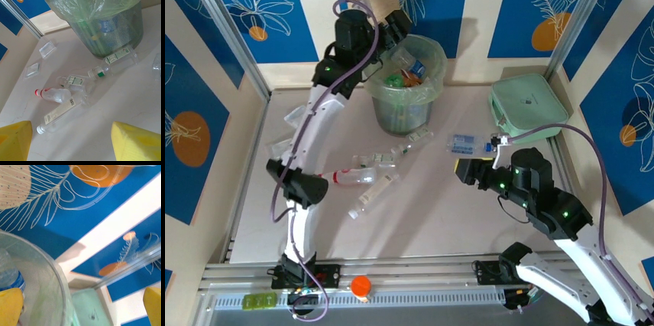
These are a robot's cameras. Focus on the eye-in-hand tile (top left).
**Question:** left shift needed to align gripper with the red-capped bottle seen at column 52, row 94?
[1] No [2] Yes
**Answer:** 2

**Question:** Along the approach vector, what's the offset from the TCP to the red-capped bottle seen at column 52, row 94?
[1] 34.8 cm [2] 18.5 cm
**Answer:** 1

